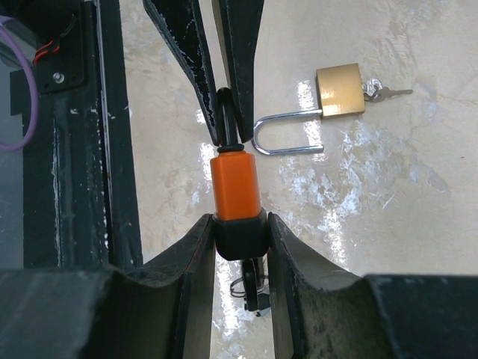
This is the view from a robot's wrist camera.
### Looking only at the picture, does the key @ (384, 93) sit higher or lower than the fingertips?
higher

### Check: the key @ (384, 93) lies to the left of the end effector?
no

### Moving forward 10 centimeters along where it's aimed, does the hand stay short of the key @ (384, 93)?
yes

